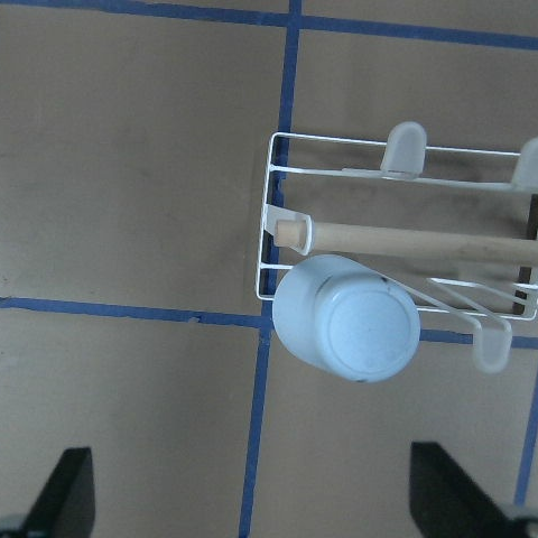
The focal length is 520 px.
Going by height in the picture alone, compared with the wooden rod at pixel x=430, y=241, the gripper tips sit lower.
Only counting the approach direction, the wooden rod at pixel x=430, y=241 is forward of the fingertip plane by 0.098 m.
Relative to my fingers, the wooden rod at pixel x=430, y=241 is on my right.
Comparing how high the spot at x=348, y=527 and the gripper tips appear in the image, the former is lower.
